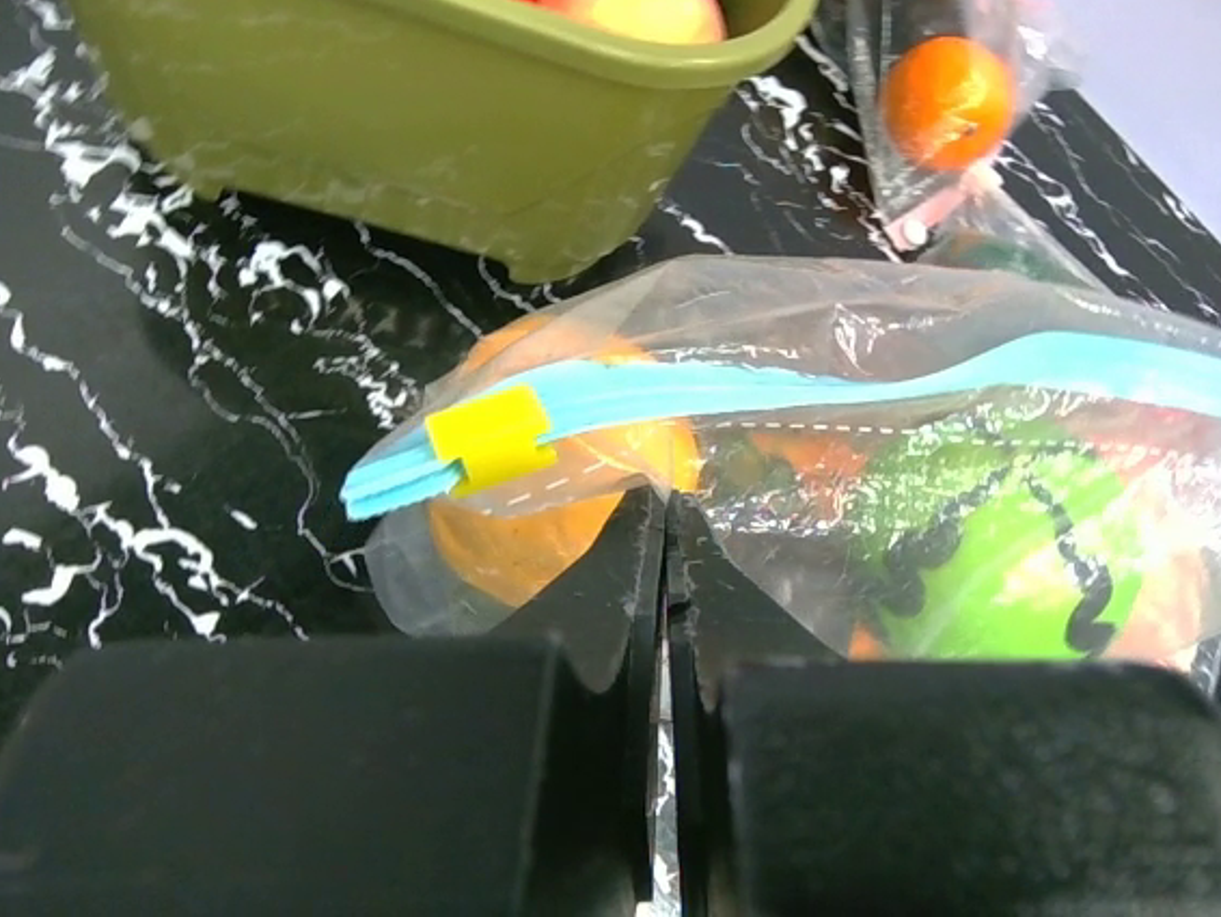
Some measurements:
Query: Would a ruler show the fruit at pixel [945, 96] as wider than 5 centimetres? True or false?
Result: True.
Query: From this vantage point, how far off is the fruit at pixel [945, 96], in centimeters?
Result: 47.9 centimetres.
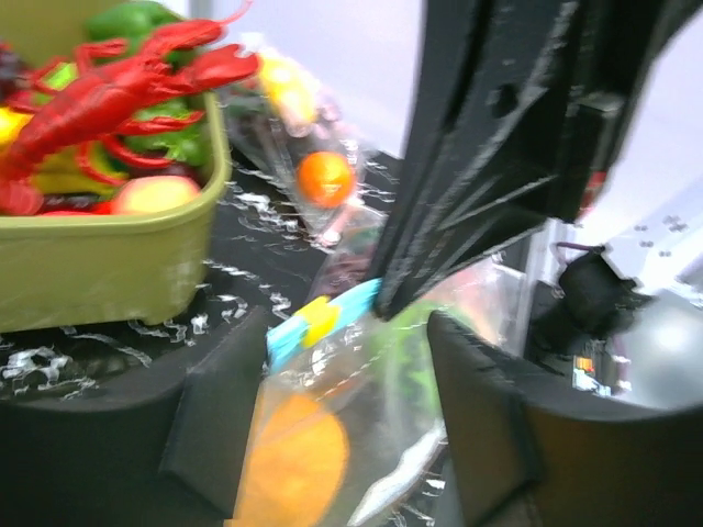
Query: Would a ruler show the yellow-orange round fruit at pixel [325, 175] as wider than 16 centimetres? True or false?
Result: False.
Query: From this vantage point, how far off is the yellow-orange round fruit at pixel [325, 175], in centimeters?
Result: 55.8 centimetres.
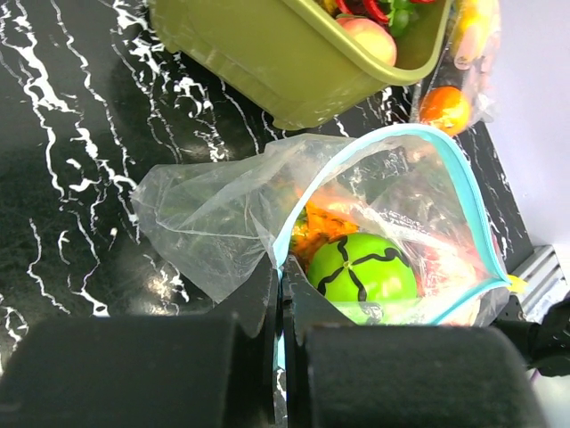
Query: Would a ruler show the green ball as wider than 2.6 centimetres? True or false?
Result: True.
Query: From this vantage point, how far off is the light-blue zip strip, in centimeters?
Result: 18.6 centimetres.
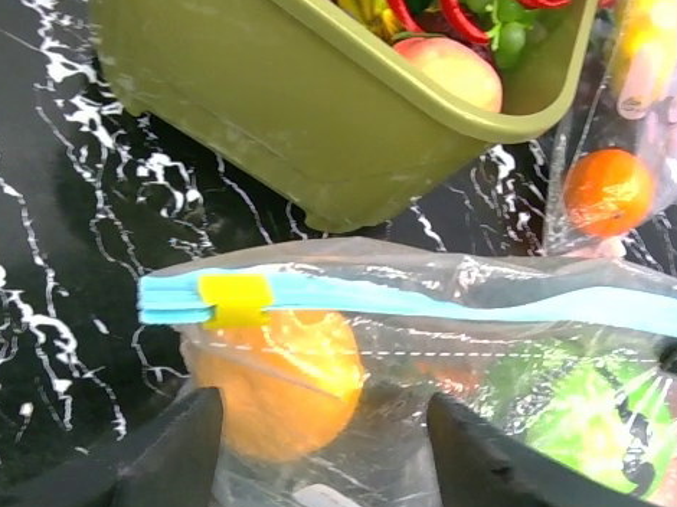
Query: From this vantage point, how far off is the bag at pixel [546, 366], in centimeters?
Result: 19.7 centimetres.
